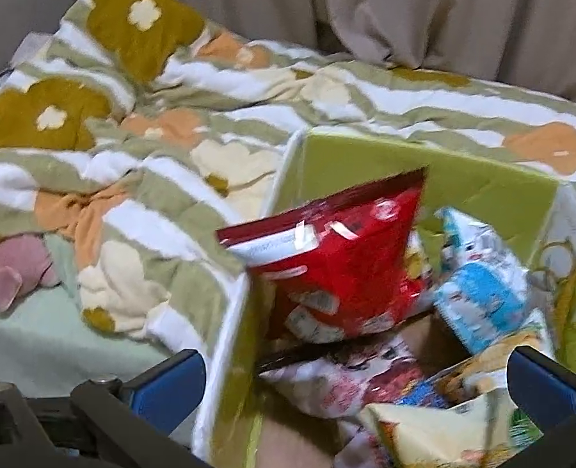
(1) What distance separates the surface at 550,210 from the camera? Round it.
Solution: 15 in.
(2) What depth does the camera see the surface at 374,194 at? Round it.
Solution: 10 in.
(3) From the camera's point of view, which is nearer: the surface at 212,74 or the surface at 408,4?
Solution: The surface at 212,74.
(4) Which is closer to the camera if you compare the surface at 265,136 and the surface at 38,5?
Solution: The surface at 265,136.
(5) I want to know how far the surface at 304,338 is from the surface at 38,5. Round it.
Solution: 54 in.
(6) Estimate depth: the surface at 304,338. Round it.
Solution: 11 in.
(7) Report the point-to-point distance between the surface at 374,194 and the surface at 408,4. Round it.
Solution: 47 in.
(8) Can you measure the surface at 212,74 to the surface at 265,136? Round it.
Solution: 9 in.
